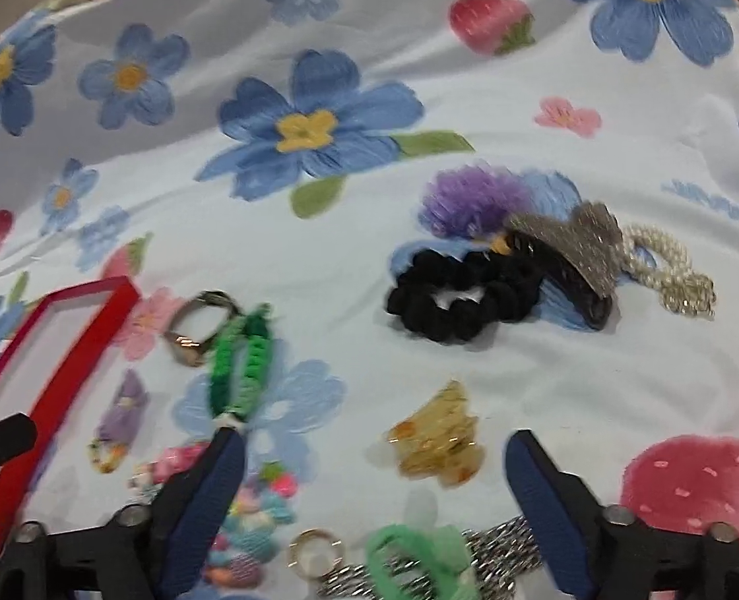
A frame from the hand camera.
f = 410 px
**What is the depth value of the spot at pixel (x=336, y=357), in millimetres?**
232

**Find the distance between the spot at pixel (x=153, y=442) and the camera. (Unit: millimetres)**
216

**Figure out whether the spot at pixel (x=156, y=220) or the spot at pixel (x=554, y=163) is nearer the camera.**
spot at pixel (x=554, y=163)

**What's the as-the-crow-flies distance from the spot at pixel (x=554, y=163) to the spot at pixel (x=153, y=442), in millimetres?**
395

